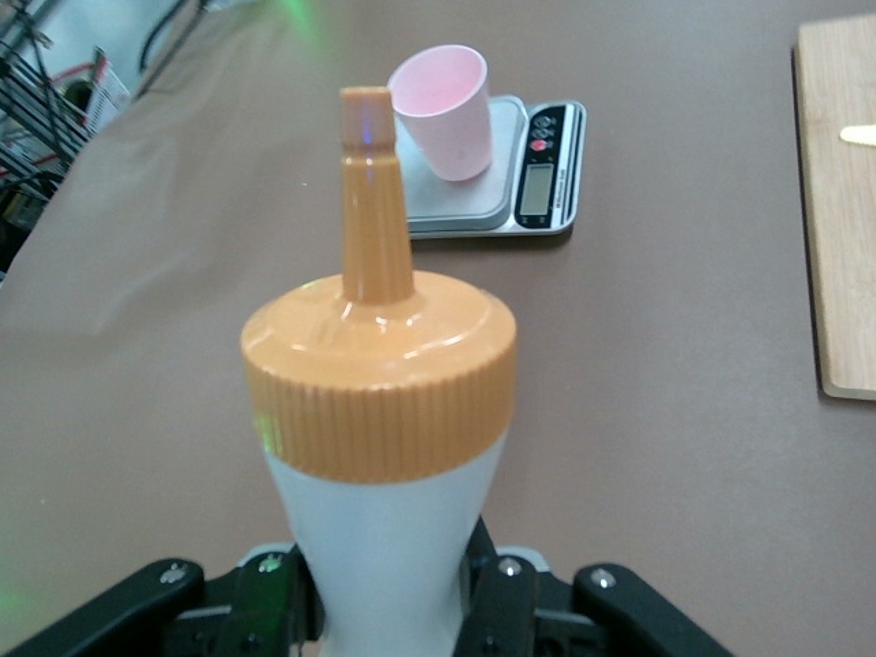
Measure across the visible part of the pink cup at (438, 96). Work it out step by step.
Actual size ≈ 10.0 cm
Endpoints: (435, 47), (444, 179)
Size in pixels = sqrt((444 - 435)^2 + (179 - 47)^2) = 132 px
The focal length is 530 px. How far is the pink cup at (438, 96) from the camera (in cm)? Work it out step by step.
Depth = focal length * actual size / size in pixels = 530 * 10.0 / 132 = 40.2 cm
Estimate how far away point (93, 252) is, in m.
0.641
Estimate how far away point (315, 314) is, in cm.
10.0
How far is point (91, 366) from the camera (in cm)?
55.0
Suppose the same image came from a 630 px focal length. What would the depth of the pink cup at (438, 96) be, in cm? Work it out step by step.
Depth = focal length * actual size / size in pixels = 630 * 10.0 / 132 = 47.7 cm
